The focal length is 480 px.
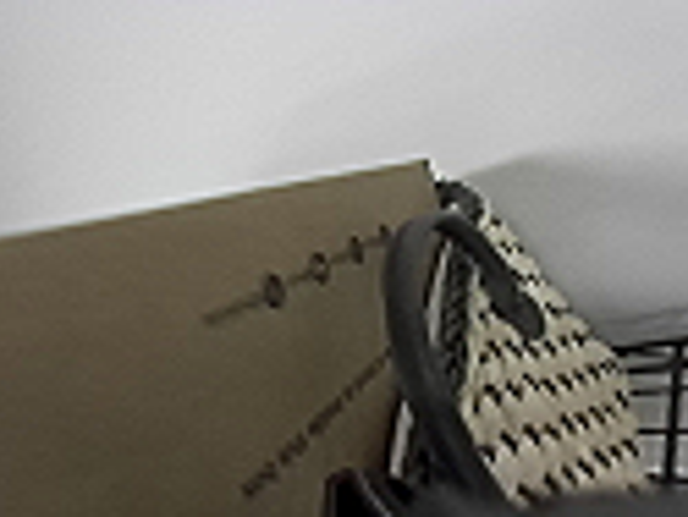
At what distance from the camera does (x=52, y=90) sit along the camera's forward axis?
1.693ft

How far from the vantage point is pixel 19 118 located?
59.3 cm

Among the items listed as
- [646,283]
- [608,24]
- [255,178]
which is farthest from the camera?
[255,178]

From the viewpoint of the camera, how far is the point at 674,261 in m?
0.305

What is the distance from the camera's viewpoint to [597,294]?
351 millimetres

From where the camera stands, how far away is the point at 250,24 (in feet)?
1.091

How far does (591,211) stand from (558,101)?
75 mm

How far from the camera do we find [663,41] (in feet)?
0.759

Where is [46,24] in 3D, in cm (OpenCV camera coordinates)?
(-29.5, -23.3, 44.4)

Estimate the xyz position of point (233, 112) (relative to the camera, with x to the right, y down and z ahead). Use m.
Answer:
(-0.094, -0.124, 0.402)

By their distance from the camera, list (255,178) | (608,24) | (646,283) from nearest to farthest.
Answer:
(608,24) < (646,283) < (255,178)

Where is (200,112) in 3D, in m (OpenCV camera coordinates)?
(-0.129, -0.132, 0.421)

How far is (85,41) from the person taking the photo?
43.2 cm

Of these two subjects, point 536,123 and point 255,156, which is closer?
point 536,123

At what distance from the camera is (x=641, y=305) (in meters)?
0.339

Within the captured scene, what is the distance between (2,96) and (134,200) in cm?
22.7

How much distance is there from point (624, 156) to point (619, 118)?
23 mm

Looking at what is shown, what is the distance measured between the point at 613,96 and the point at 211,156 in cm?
33.0

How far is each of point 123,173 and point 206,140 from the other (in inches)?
6.90

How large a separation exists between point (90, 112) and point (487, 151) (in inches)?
16.88

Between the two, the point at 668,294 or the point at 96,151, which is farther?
the point at 96,151

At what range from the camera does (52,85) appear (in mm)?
509
